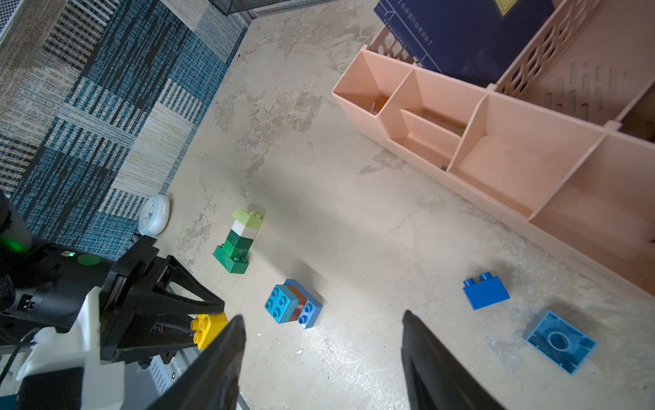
**Question:** How far off is the upturned light blue brick at column 560, row 341 from whoever took this picture? (in m) Digits only.
**Answer:** 0.192

**Question:** The dark blue brick at column 486, row 291 is how far from the camera? (in m) Digits only.
**Answer:** 0.214

**Question:** At what distance from the camera does the point at column 288, row 118 appear? (in m) Digits only.
**Answer:** 0.483

**Question:** Work out how far the point at column 373, row 34 is from the camera's viewpoint. (in m) Digits only.
**Answer:** 0.430

